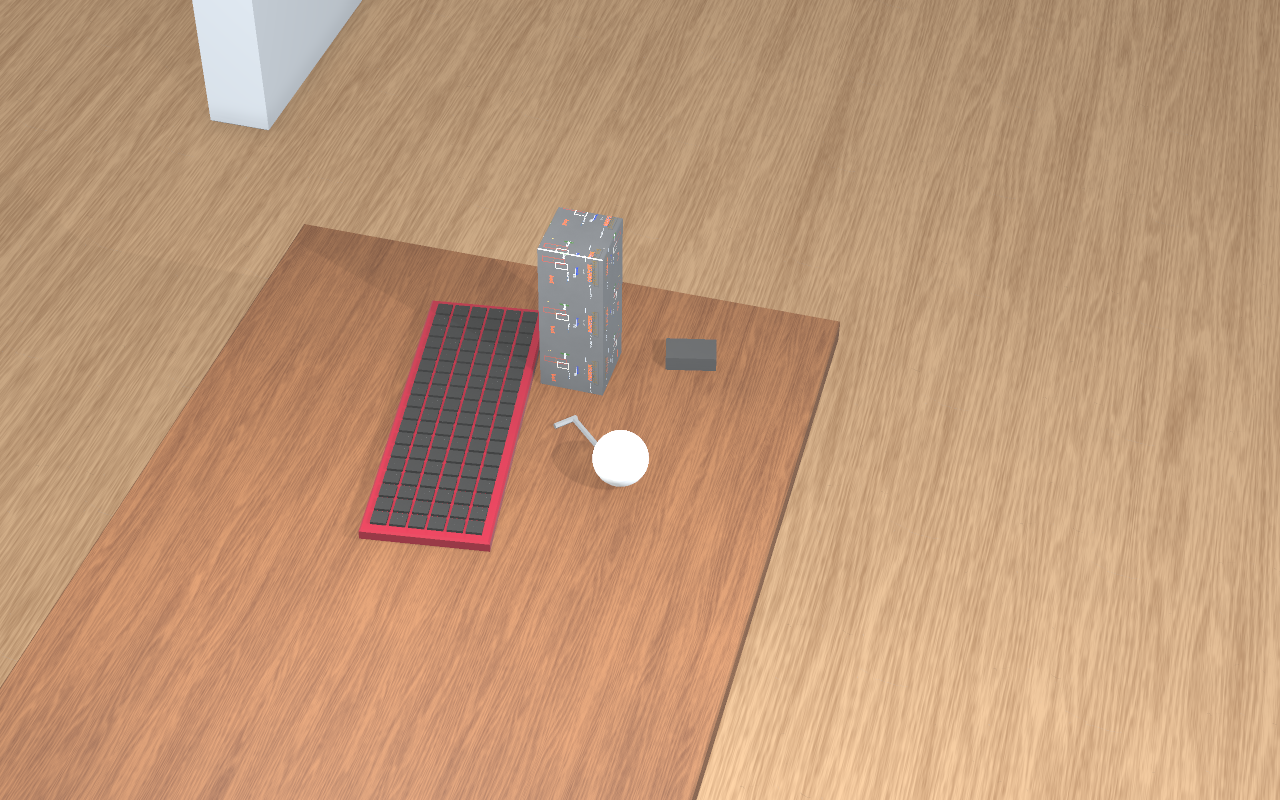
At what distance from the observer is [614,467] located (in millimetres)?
2002

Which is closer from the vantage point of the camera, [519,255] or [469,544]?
[469,544]

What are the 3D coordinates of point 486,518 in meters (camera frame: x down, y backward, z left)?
(0.116, -1.983, 0.151)

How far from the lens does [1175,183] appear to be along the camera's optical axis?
3.484 meters

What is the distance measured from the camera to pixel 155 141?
11.597 ft

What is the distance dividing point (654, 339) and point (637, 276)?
42.26 inches

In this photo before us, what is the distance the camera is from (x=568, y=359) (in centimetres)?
211.8

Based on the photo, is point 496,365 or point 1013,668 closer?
point 496,365

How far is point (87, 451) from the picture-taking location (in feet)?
9.690

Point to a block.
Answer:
(691,354)

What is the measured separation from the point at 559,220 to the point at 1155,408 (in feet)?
4.356

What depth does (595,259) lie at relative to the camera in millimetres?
2019

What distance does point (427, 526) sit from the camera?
1970mm

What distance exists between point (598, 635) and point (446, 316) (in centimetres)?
47.6

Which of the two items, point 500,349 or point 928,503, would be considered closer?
point 500,349

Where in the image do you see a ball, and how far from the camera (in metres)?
(620, 458), 2.000 metres

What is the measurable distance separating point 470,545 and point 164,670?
0.312m

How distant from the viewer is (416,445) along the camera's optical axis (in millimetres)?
2056

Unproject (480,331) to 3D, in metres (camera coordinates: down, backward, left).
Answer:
(-0.074, -2.191, 0.173)
